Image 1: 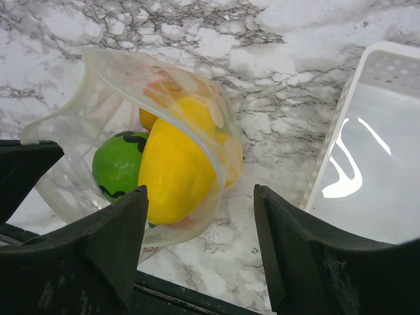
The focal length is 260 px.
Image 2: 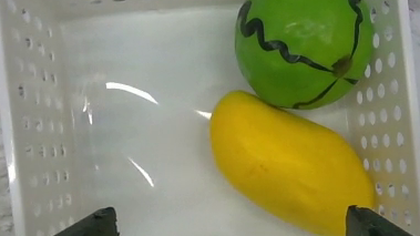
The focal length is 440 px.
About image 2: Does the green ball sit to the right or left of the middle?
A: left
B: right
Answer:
B
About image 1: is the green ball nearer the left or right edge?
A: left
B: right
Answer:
A
